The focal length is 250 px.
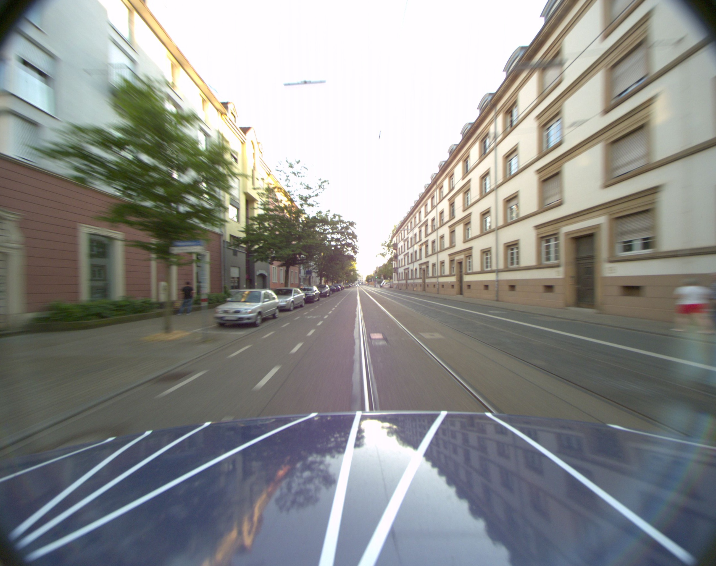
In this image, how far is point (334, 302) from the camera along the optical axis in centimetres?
2316

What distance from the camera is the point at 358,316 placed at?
12.8 metres

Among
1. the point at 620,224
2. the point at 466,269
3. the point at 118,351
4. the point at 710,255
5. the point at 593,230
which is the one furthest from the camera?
the point at 466,269

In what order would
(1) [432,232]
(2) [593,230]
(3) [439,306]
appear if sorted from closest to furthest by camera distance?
1. (2) [593,230]
2. (3) [439,306]
3. (1) [432,232]

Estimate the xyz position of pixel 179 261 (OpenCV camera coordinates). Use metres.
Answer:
(-5.34, -0.73, 7.47)

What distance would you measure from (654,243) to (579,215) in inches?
135

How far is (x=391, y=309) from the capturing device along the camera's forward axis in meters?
15.7

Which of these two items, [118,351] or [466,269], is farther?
[466,269]

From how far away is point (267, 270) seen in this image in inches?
1150

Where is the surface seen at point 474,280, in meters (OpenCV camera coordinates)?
(10.55, -0.50, 22.95)

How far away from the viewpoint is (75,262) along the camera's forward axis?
30.8 feet

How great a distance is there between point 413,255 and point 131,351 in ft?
149

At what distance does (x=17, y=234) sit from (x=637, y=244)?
21.5 m

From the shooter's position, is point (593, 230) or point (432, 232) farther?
point (432, 232)

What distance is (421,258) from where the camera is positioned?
41635 mm

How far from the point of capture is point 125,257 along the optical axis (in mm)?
11423

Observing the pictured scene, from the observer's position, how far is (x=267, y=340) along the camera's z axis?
26.0 feet

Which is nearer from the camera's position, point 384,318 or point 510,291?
point 384,318

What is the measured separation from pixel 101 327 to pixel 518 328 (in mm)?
14924

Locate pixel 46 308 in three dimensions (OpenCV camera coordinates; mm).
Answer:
(-10571, 752, 8486)

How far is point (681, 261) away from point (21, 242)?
21200 mm

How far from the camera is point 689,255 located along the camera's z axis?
801 centimetres

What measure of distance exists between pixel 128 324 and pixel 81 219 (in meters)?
4.30
